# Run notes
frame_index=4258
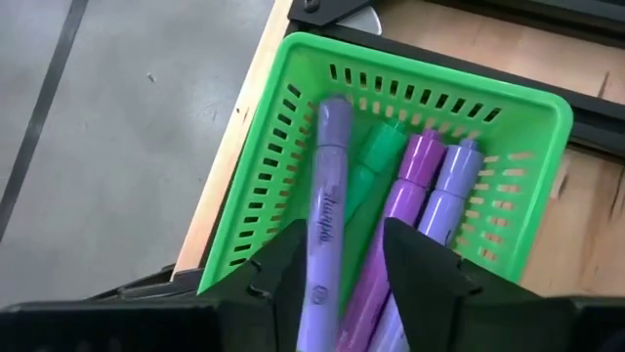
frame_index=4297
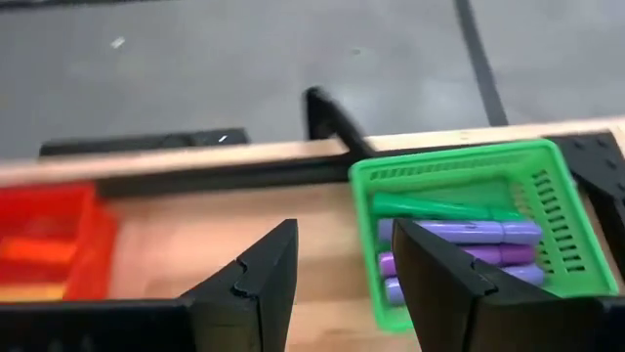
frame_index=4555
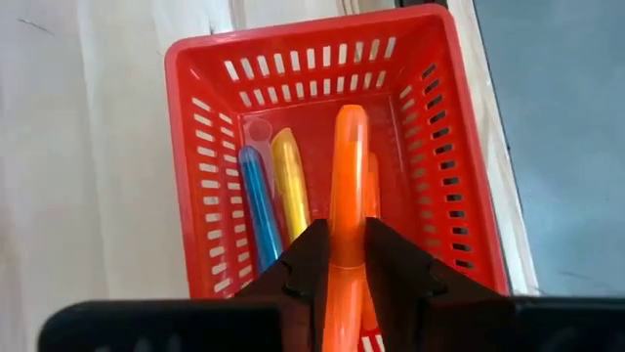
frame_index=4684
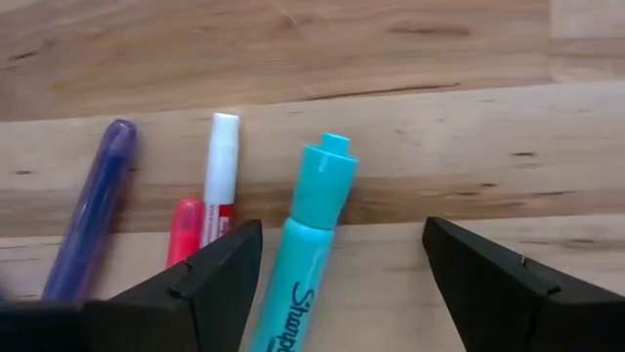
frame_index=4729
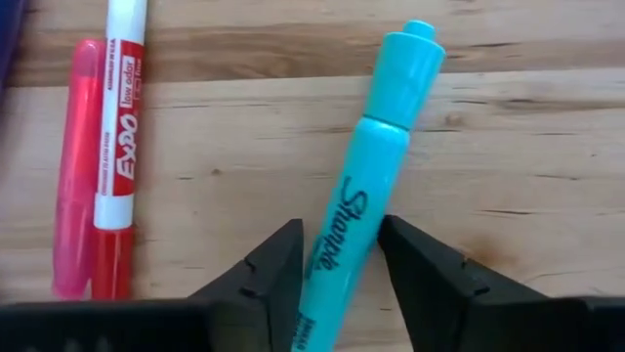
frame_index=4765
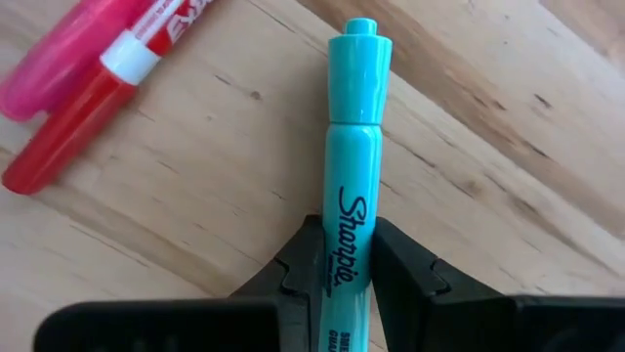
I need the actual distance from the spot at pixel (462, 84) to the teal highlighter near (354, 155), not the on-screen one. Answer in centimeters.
4.2
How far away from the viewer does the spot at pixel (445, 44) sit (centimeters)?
9.0
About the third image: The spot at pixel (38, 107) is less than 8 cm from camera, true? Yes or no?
No
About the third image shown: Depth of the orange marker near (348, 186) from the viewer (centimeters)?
9.7
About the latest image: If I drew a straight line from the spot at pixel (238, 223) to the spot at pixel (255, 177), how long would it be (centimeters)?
1.5
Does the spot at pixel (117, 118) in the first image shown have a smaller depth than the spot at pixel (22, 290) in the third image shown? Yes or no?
No
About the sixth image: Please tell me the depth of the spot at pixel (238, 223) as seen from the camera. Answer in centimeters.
9.3
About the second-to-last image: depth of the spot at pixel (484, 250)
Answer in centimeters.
10.6
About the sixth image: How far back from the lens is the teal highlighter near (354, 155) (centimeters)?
8.1
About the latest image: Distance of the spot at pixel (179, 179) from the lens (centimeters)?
8.8
